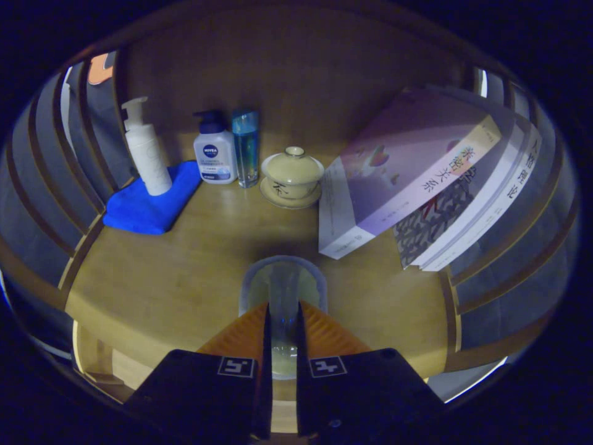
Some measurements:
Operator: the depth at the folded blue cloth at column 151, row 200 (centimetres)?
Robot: 22.8 cm
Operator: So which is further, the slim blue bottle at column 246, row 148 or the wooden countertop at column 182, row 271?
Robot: The slim blue bottle
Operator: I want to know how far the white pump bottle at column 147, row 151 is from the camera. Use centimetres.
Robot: 20.0 cm
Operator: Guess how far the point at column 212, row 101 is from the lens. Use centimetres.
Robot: 20.6 cm
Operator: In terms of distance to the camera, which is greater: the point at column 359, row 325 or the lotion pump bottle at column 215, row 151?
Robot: The lotion pump bottle at column 215, row 151
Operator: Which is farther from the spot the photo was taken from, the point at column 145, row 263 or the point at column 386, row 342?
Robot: The point at column 145, row 263
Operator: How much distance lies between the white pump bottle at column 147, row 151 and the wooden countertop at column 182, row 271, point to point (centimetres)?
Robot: 19.5 cm
